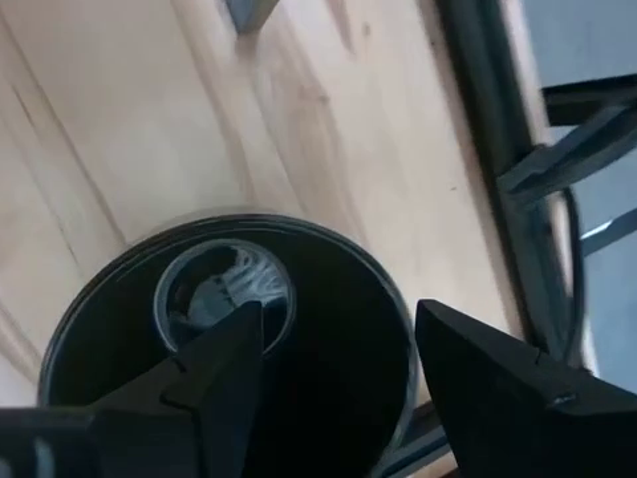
[request] does the camera sit more than 300 cm from the spot at (x=604, y=368)
Answer in JSON.
[reply] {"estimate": false}
[request] The spot at (x=510, y=225) and the spot at (x=77, y=302): which of them is farther from the lens? Answer in JSON.
[reply] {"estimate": "spot at (x=510, y=225)"}
[request] Estimate the distance between the camera and the spot at (x=421, y=258). Use cm. Answer in JSON.
[reply] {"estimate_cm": 23.4}
[request] I'm trying to tell which is farther from the camera, the spot at (x=576, y=25) or the spot at (x=443, y=409). Answer in JSON.
[reply] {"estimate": "spot at (x=576, y=25)"}
